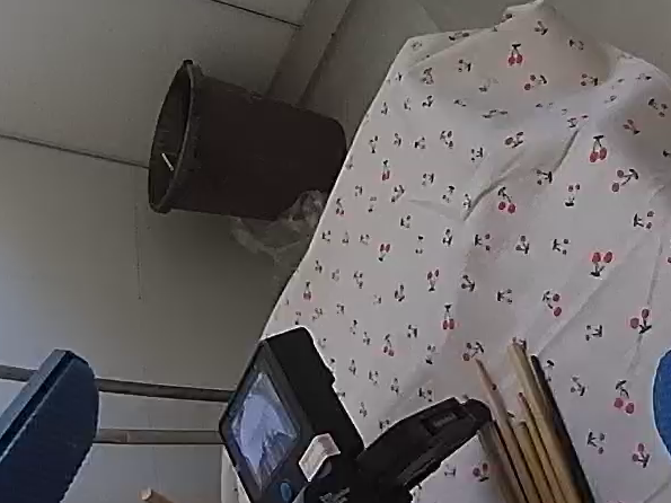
Question: Which way, closer to the camera or farther from it, must the dark bin at x=236, y=153 be carried to arrive at the cherry-print cloth at x=531, y=188?
Answer: closer

Question: Is the cherry-print cloth at x=531, y=188 found to the left or right of the dark bin at x=236, y=153 in this wrist-cam image?
Answer: right

Question: Does the dark bin at x=236, y=153 stay within the width that fits between gripper fingers opened to 30 cm? Yes or no?
Answer: yes

